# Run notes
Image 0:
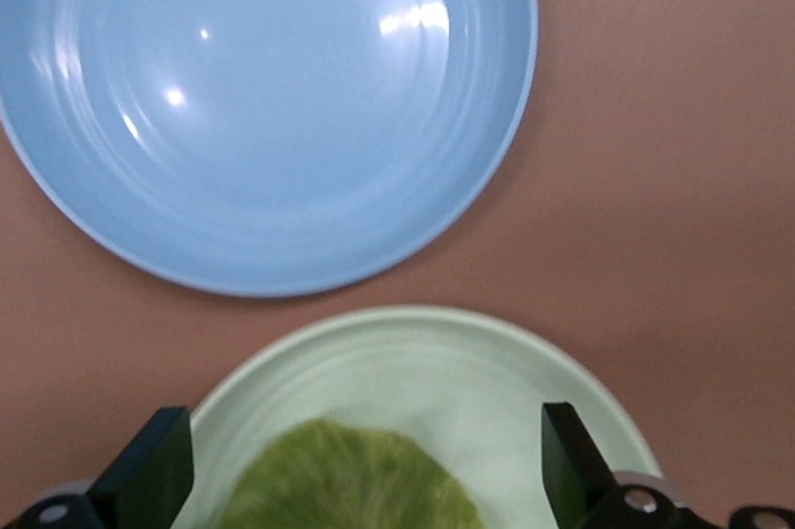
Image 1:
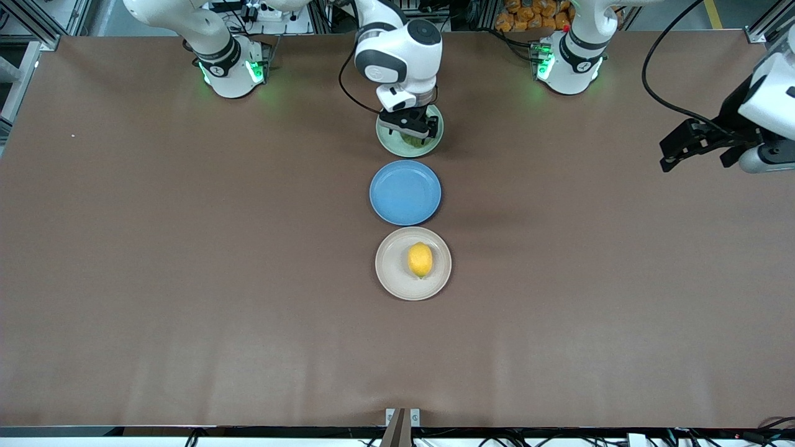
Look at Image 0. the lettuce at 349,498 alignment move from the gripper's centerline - 0.9 cm left and 5.6 cm down
